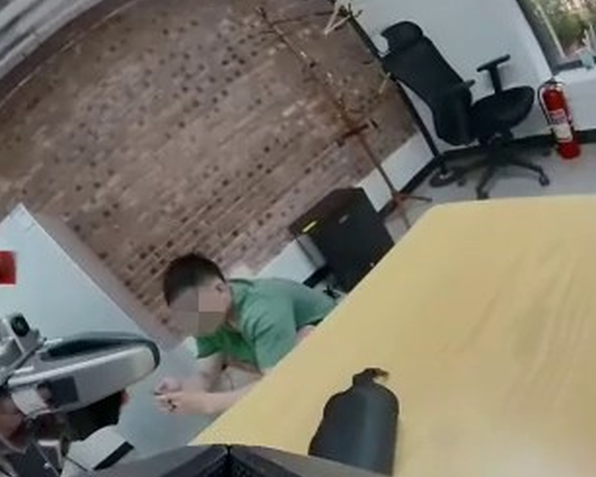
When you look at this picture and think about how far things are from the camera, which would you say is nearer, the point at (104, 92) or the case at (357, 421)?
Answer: case at (357, 421)
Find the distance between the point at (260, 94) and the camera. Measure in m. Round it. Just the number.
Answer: 2.0
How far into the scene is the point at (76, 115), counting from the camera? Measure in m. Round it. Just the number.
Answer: 1.5
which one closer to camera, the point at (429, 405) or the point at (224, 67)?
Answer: point at (429, 405)
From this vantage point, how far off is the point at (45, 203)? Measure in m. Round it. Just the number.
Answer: 1.4
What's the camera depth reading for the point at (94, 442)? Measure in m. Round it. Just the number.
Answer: 1.4
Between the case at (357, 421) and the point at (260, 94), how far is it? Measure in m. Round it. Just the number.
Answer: 2.2
